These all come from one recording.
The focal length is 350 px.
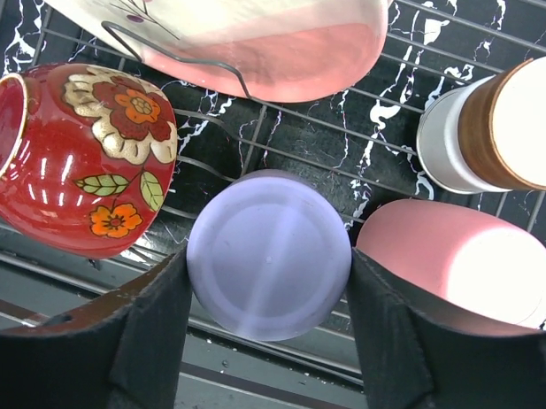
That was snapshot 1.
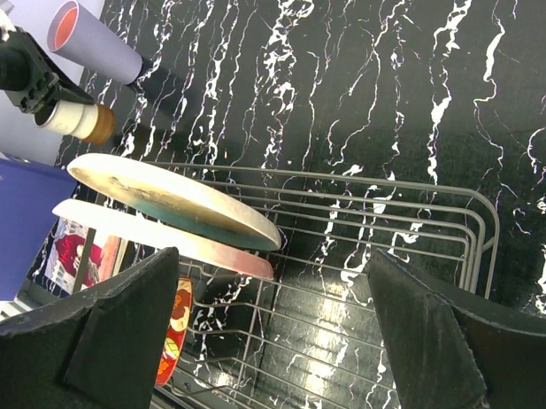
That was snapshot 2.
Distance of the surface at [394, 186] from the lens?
34.8 centimeters.
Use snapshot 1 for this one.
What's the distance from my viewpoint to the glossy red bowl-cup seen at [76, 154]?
15.9 centimeters.
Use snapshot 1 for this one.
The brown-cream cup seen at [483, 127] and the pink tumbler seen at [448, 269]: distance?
7.8 centimeters.
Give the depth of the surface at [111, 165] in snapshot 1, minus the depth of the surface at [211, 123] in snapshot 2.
-33.6 centimeters.
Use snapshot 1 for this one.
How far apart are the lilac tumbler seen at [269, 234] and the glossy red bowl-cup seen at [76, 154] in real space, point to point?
10.1 centimeters.
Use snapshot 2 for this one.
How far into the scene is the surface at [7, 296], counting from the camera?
67.1 centimeters.
